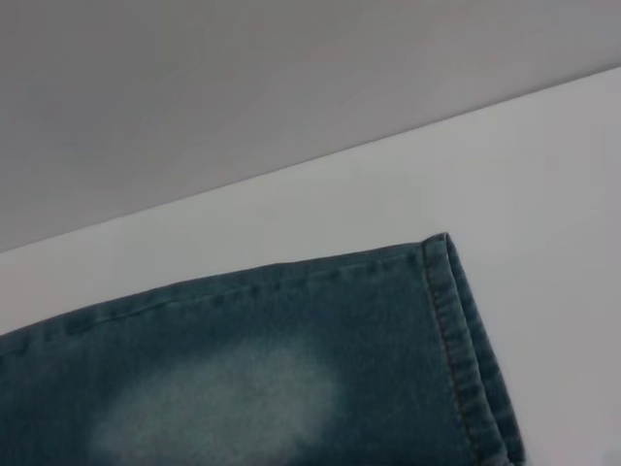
- need distance pixel <30, 186> to pixel <442, 413>
Answer in cm. Answer in JSON.
- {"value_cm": 38.8}
- please estimate depth for pixel <38, 361>
Answer in cm. Answer in JSON.
- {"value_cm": 46.2}
- So how far away from us is pixel <401, 238> in this picture? Answer in cm. Answer in JSON.
- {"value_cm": 41.8}
- ok so pixel <442, 413> and pixel <124, 338>, which one is further away from the camera in this shot
Answer in JSON.
- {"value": "pixel <124, 338>"}
